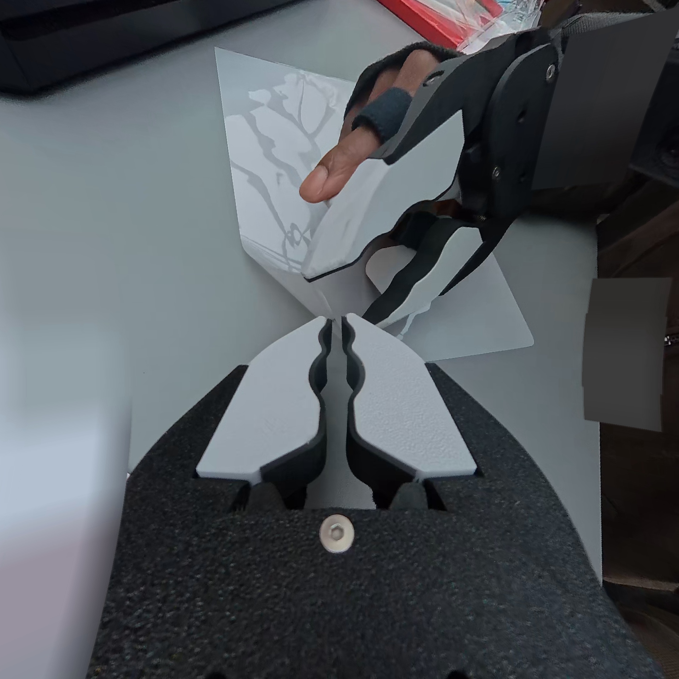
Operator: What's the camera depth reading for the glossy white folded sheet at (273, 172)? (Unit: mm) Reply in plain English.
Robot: Roughly 213 mm from the viewpoint.
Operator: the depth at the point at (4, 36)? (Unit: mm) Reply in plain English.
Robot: Its depth is about 145 mm.
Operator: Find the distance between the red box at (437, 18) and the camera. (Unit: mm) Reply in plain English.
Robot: Looks like 395 mm.
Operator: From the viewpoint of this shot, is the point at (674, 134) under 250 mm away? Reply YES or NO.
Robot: YES
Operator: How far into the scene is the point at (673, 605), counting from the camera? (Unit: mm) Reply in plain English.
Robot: Its depth is about 183 mm.
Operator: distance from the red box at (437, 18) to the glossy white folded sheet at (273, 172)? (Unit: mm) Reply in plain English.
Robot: About 413 mm.
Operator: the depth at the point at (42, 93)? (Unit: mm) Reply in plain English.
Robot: The camera is 175 mm from the point at (42, 93).
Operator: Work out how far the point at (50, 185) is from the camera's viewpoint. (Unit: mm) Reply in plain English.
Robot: That's 156 mm.
